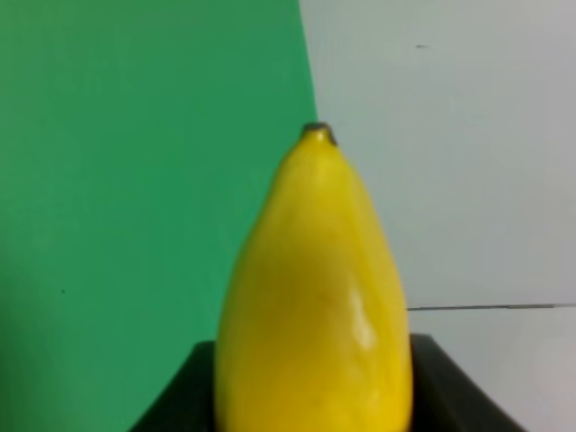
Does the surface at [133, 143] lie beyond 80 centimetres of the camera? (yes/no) No.
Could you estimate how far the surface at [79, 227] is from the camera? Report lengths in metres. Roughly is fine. About 0.34 metres.
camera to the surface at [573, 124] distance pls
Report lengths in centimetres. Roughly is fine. About 59 centimetres.
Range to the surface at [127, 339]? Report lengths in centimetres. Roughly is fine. About 37 centimetres.
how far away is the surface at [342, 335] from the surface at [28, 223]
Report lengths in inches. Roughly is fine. About 10 inches.
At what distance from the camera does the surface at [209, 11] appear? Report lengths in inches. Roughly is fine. About 19 inches.
